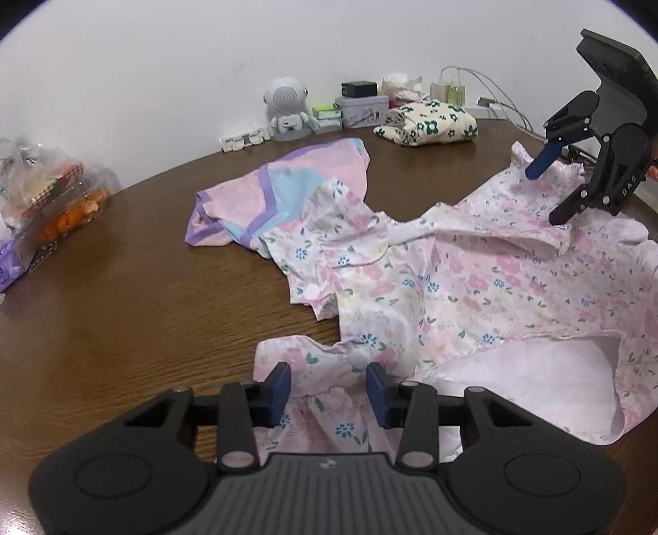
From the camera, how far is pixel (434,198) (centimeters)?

I'd say 33.1cm.

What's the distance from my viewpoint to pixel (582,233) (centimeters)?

Depth: 23.8cm.

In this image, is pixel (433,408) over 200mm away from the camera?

no

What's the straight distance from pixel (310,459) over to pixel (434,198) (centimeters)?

My estimate is 33.5cm.

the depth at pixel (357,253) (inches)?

It's about 9.2in away.

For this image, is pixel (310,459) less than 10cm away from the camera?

yes

